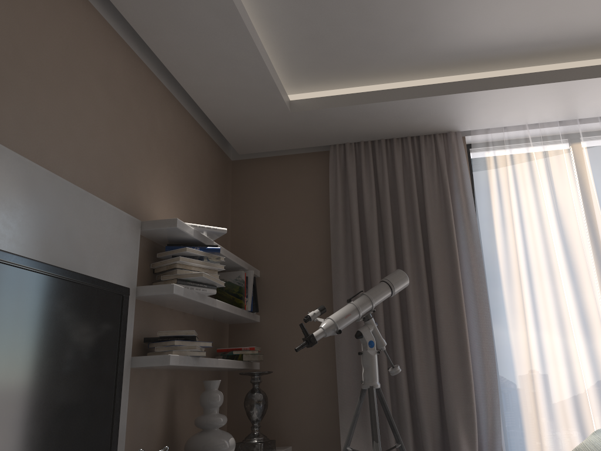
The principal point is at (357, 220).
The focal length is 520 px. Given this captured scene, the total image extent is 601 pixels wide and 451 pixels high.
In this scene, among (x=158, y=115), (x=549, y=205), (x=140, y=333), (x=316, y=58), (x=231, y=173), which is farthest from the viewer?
(x=231, y=173)

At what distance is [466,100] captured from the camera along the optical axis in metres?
3.40

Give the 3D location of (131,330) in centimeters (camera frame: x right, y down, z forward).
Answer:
(-104, 51, 238)

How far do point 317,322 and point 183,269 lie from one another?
1.25 m

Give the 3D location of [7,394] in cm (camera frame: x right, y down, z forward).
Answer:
(-100, 50, 148)

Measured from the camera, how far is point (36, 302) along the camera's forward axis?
64.0 inches

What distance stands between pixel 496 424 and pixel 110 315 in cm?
233

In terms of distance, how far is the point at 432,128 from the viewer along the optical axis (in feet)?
12.3

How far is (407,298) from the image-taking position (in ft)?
11.3

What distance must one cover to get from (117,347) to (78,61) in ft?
4.06

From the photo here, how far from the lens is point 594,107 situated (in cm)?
359

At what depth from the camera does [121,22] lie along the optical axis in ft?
8.64

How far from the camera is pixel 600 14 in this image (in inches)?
115

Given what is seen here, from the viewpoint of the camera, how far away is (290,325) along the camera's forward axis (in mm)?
3664

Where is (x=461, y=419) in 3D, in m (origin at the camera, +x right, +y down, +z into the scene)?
(0.62, 1.20, 3.10)

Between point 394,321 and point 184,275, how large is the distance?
55.9 inches

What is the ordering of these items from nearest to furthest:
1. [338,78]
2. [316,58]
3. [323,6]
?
1. [323,6]
2. [316,58]
3. [338,78]

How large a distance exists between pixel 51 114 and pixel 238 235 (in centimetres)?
197

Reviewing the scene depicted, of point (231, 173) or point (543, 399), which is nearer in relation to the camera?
point (543, 399)

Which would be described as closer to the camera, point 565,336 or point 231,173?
point 565,336

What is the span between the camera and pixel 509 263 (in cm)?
351

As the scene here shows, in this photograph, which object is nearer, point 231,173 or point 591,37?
point 591,37

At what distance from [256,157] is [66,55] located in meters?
1.98
